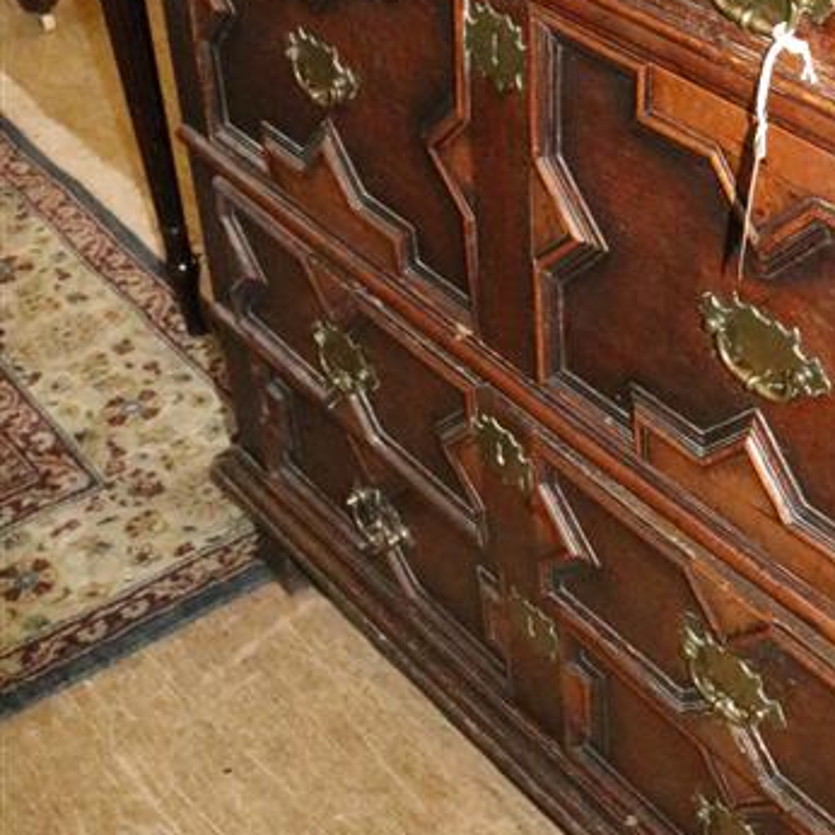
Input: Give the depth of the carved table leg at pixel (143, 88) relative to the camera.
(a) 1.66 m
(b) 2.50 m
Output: (b)
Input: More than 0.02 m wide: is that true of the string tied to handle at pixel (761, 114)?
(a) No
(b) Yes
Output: (a)
